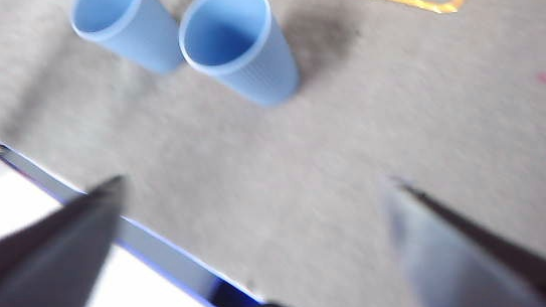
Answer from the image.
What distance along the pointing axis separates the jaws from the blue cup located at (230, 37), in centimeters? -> 31.3cm
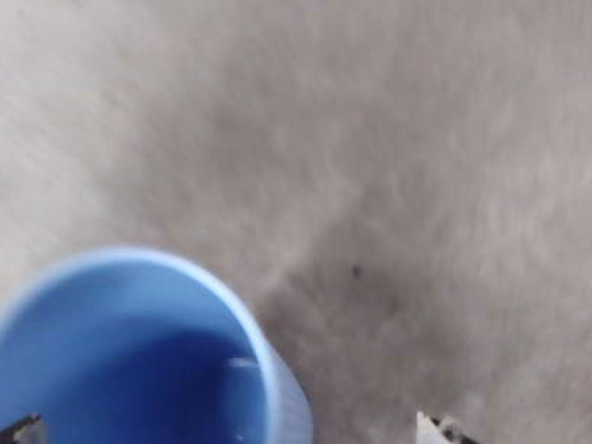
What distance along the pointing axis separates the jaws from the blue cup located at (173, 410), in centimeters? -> 10.0cm
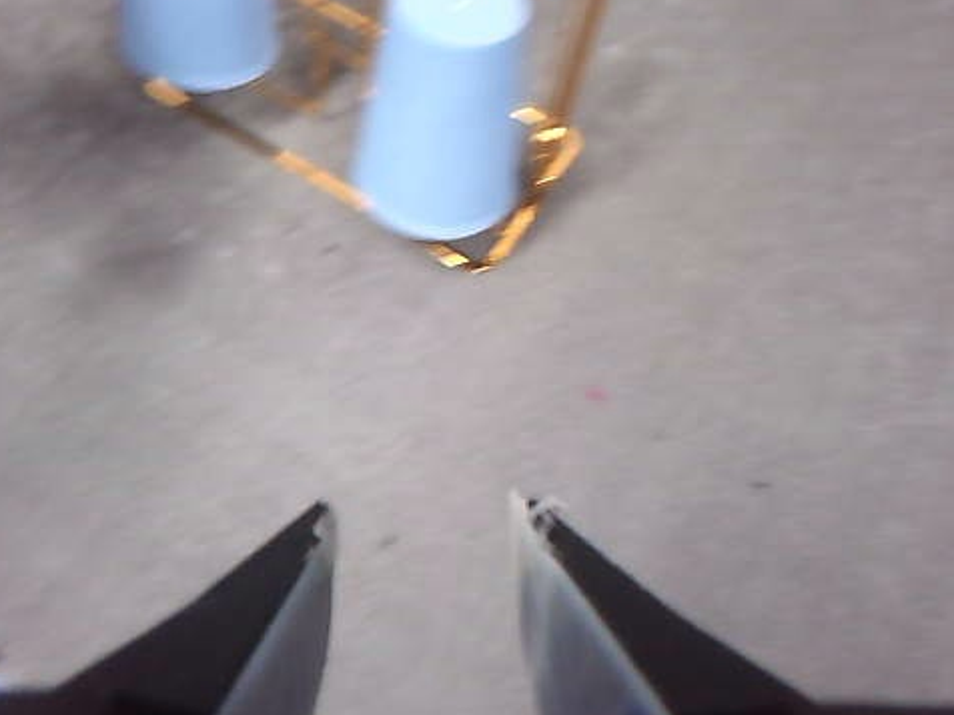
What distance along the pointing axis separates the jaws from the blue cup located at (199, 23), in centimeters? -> 34.3cm
